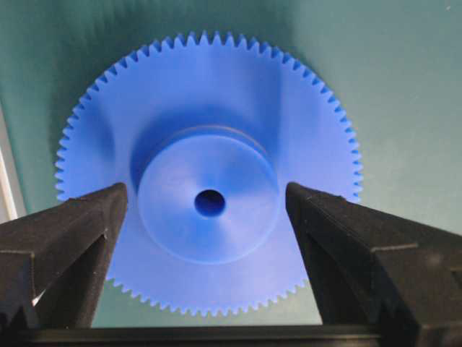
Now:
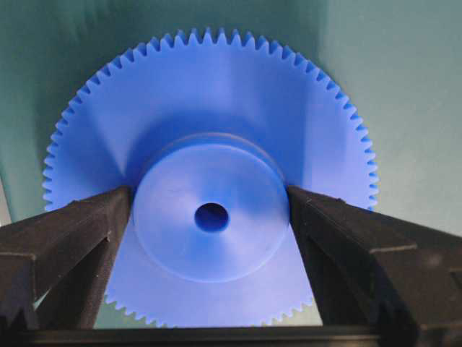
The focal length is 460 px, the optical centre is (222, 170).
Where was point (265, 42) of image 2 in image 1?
[255, 42]
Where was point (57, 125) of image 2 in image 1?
[68, 120]
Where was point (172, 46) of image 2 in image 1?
[172, 48]
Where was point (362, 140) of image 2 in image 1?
[345, 131]
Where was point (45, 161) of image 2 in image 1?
[58, 153]
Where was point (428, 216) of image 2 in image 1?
[410, 202]
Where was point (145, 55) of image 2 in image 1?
[148, 56]
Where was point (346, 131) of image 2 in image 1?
[331, 123]
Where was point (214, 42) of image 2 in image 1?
[210, 43]
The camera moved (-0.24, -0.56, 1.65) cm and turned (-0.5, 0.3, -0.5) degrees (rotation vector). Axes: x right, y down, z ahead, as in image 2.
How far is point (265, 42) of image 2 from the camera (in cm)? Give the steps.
Match in image 1: (255, 42)
Lens distortion: small
With the camera's turn undone = (255, 42) rotated by (0.5, -0.3, 0.5) degrees = (254, 38)
Parallax in x = 254 - 265 = -11 px
Pixels from centre = 254 - 222 = 32 px
Depth = (focal length * move right - pixels from centre * move ahead) / parallax = (460 * (-0.24) - 32 * 1.65) / (-11) = (-110.4 - 52.8) / (-11) = -163.2 / (-11) = 14.8 cm
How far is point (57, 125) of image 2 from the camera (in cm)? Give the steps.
Match in image 1: (68, 120)
Lens distortion: small
With the camera's turn undone = (68, 120) rotated by (0.5, -0.3, 0.5) degrees = (66, 114)
Parallax in y = 114 - 125 = -11 px
Pixels from centre = 114 - 170 = -56 px
Depth = (focal length * move down - pixels from centre * move ahead) / parallax = (460 * (-0.56) - (-56) * 1.65) / (-11) = (-257.6 - (-92.4)) / (-11) = -165.2 / (-11) = 15.0 cm
